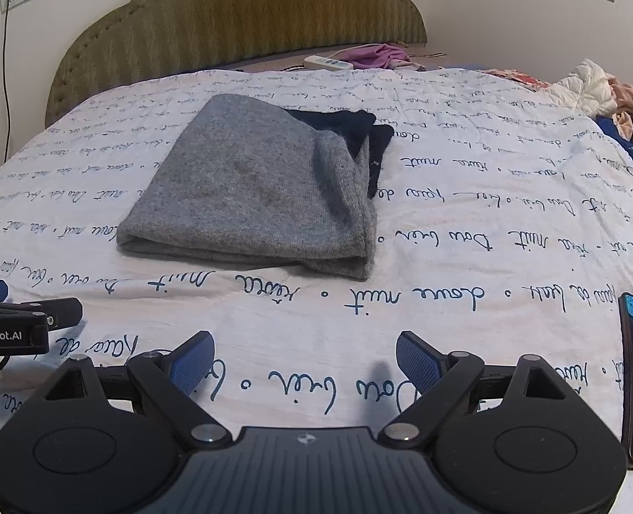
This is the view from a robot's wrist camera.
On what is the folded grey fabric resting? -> On a white sheet with blue writing
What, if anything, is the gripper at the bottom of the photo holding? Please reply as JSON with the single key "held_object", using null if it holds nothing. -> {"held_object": null}
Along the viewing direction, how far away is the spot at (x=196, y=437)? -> The depth is 2.1 inches.
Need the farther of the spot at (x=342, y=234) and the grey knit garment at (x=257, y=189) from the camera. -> The grey knit garment at (x=257, y=189) is deeper.
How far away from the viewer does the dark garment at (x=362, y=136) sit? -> About 12.0 inches.
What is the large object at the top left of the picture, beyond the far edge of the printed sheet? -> It is a padded, greenish headboard with a curved top.
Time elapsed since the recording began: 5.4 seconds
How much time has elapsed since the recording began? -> 5.4 seconds
